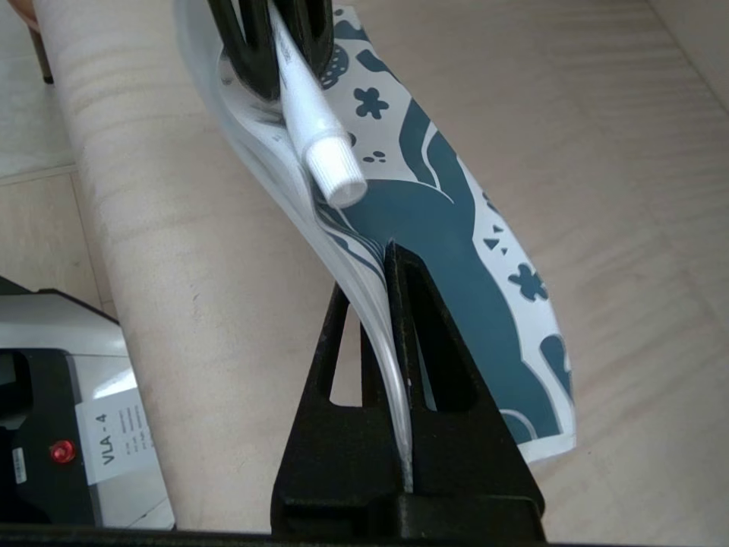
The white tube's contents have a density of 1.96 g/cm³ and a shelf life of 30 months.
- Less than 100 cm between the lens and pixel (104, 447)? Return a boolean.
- True
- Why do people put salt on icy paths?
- Salt lowers the freezing point of water, which helps the ice melt.
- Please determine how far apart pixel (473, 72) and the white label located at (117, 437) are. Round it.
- ~62 cm
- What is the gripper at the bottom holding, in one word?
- Booklet
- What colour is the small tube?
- White
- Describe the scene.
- A black gripper pinches a floppy booklet with a teal and white patterned cover above a beige padded surface. A white tube with a ridged cap is held between black fingers at the top. At the lower left is a white and black machine with a red button and a label reading VLA - 4.
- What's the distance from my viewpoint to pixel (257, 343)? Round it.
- ~18 cm
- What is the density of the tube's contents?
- The density of the tube's contents is 1.96 g/cm³.
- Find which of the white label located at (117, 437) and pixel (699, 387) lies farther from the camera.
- The white label located at (117, 437)
